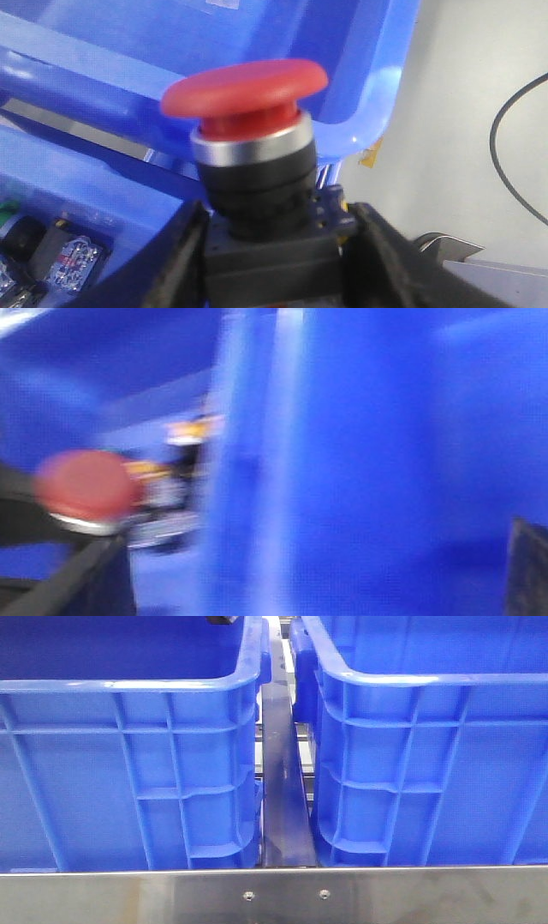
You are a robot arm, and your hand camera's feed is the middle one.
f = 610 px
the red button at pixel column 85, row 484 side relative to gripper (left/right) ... Left
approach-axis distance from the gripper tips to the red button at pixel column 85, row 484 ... 13cm
